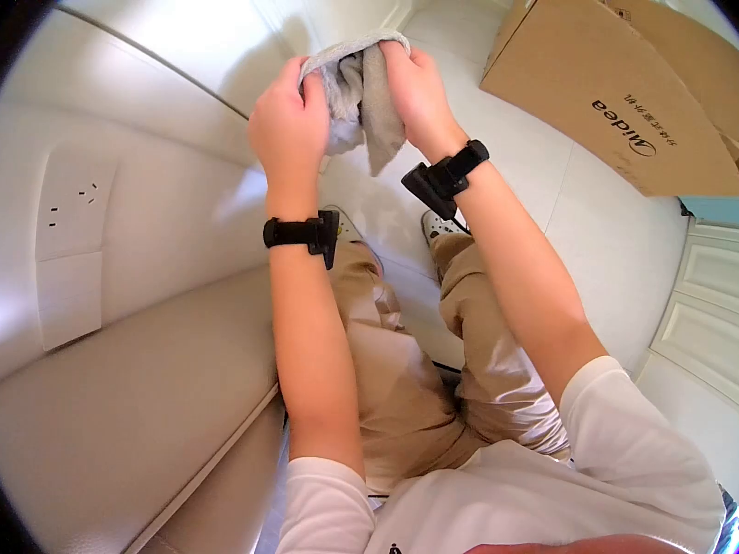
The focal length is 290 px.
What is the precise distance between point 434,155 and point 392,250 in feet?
3.675

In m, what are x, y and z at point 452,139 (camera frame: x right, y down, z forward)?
(0.075, -0.127, 0.231)

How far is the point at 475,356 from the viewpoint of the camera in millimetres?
363

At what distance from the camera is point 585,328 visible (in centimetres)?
22.2

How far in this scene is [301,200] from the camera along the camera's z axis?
0.834 ft

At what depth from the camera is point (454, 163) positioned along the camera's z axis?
0.240 metres

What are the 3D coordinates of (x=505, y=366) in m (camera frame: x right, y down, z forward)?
(0.176, 0.115, 0.325)

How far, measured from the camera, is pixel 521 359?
311mm

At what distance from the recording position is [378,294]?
409 millimetres

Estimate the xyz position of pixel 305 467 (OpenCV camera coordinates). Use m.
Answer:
(-0.066, 0.187, 0.230)

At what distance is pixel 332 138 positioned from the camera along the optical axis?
0.302 meters

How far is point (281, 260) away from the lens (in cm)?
26.1

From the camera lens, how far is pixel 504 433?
370 mm
